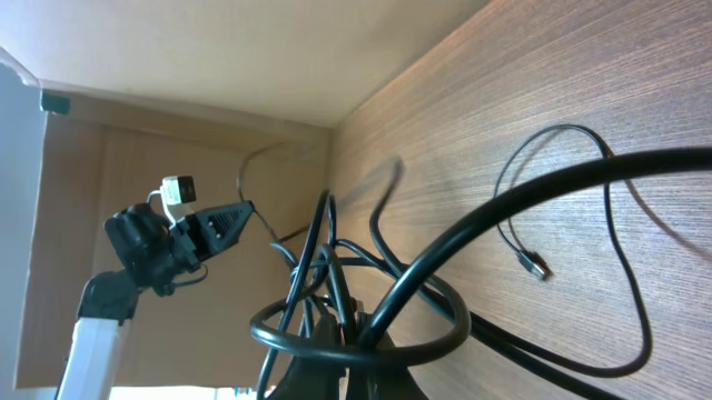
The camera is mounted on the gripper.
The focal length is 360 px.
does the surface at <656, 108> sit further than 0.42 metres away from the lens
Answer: Nope.
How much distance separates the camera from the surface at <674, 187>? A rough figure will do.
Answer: Approximately 0.23 metres.
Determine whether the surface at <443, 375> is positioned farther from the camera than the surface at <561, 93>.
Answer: Yep.
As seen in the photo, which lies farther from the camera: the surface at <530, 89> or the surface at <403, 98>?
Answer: The surface at <403, 98> is the more distant one.
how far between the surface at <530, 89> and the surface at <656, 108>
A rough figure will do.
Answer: 0.13 metres
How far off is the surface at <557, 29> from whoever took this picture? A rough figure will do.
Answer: Roughly 0.34 metres from the viewpoint.
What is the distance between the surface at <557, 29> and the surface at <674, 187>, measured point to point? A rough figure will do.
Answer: Around 0.19 metres, point to point.
